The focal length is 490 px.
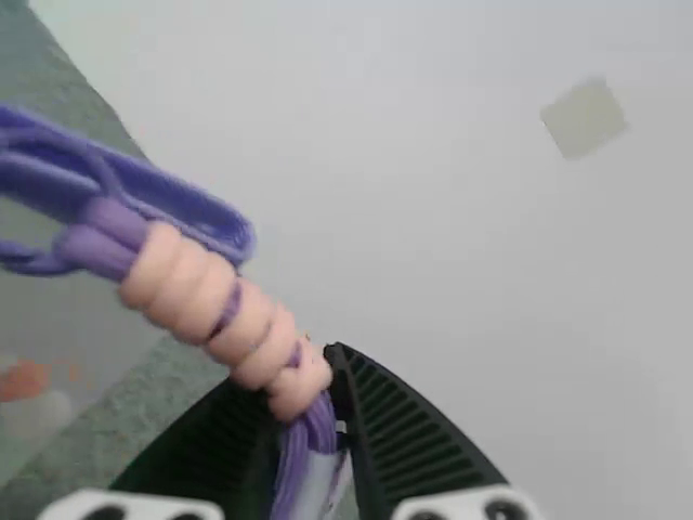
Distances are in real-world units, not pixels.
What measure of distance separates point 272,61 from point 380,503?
459 millimetres

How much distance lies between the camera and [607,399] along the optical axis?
51.6 centimetres

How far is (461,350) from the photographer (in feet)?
1.692

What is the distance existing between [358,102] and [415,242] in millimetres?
146

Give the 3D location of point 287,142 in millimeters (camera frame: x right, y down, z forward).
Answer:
(-69, -118, 485)

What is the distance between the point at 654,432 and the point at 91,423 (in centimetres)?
53.7

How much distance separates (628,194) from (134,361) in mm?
456

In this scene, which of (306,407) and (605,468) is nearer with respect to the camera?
(306,407)

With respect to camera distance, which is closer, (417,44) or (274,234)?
(417,44)

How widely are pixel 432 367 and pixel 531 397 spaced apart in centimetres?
10.8

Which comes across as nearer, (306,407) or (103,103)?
(306,407)

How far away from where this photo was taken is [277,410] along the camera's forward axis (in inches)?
3.86

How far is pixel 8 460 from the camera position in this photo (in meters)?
0.251

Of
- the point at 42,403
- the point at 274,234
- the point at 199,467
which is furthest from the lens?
the point at 274,234

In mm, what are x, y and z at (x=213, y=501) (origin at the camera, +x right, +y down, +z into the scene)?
(-22, 38, 77)

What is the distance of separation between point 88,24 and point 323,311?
0.372 m

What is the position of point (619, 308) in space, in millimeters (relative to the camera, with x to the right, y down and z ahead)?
(264, 47, 492)

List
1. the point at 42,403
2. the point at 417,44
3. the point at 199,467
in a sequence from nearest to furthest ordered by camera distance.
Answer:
1. the point at 199,467
2. the point at 42,403
3. the point at 417,44

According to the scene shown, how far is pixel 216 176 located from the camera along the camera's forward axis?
50.6 centimetres

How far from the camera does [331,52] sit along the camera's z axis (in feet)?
1.502

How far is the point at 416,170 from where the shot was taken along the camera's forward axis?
0.475m

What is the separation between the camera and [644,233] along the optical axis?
0.476 metres

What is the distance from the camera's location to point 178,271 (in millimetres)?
80
